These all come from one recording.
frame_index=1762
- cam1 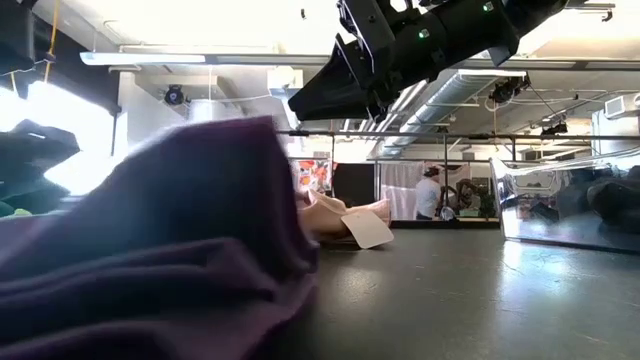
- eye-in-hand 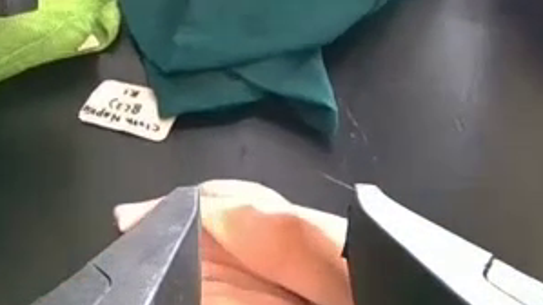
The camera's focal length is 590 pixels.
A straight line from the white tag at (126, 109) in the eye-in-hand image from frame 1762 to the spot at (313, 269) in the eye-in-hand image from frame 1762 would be six inches long.
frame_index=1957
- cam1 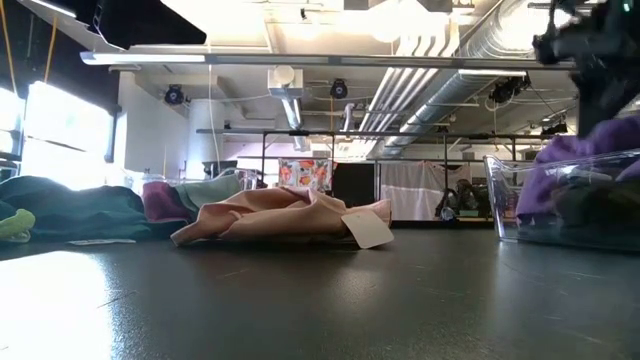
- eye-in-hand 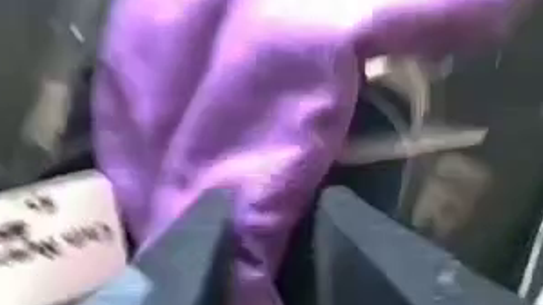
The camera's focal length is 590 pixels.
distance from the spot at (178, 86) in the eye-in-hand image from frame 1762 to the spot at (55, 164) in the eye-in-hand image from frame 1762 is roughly three inches
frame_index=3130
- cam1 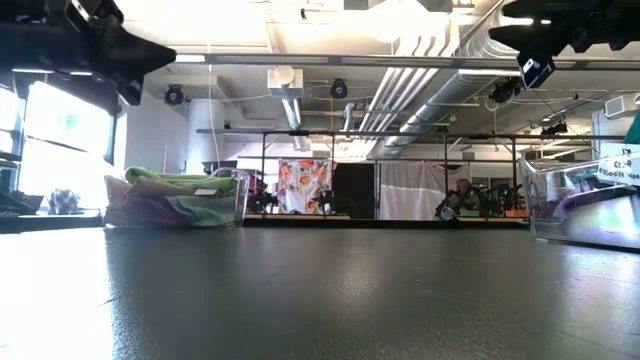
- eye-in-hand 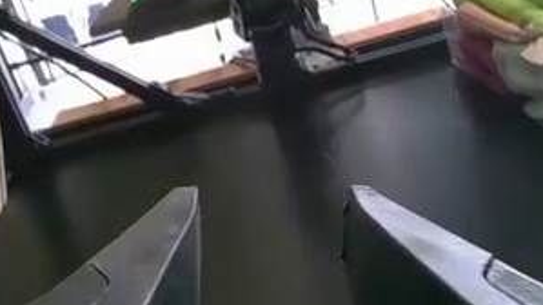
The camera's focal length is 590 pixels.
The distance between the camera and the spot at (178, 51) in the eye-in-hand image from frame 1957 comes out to five inches.
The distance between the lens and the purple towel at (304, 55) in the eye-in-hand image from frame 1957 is four inches.
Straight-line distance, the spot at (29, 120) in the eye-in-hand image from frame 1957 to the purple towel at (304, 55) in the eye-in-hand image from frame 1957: six inches.
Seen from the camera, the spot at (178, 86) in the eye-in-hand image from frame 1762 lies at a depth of twelve inches.
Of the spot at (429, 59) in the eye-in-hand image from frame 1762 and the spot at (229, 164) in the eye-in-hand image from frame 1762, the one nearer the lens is the spot at (229, 164) in the eye-in-hand image from frame 1762.
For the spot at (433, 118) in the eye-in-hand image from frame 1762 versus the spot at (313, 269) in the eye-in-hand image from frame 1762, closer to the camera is the spot at (313, 269) in the eye-in-hand image from frame 1762.
